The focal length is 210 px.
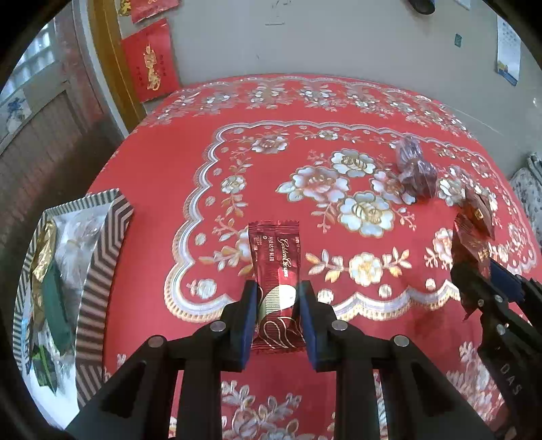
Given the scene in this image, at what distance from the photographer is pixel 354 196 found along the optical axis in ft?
0.660

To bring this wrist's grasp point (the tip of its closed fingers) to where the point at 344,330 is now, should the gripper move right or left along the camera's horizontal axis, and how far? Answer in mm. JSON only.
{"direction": "right", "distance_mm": 27}

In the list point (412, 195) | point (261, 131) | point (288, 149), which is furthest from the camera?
point (261, 131)

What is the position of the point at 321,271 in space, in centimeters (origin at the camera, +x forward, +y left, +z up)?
(16.1, -3.6, -3.1)

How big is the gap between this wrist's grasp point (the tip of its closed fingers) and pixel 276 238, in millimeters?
32

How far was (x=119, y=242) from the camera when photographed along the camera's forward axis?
0.173 meters

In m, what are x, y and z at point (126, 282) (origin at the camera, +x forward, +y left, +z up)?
(0.158, 0.145, -0.048)

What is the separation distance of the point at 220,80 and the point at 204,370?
24.08 inches

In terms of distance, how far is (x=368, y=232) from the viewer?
0.178 metres

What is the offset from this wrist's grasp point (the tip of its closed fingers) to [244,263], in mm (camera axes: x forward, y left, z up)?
(36, 25, 10)

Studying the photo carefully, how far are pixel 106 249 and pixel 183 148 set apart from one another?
7.13 inches

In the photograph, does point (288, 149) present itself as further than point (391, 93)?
No

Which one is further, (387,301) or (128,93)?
(128,93)

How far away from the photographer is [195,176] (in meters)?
0.225

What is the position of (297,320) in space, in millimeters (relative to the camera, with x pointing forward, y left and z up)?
(107, -12, -48)

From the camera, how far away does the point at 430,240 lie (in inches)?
6.71

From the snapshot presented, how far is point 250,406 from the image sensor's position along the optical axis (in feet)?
0.352

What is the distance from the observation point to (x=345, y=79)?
0.427 metres

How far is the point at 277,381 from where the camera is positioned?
118 mm

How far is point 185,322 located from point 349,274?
137 mm

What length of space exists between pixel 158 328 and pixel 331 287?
0.477ft

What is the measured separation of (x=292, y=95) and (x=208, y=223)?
320 mm

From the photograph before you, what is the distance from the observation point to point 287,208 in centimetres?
19.4

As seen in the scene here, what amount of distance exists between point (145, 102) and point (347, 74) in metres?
0.639

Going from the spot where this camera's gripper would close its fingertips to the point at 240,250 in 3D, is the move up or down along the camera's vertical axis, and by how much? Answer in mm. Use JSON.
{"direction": "up", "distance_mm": 20}

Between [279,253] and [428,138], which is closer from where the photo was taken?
[279,253]

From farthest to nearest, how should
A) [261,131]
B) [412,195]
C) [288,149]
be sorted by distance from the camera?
[261,131] > [288,149] > [412,195]
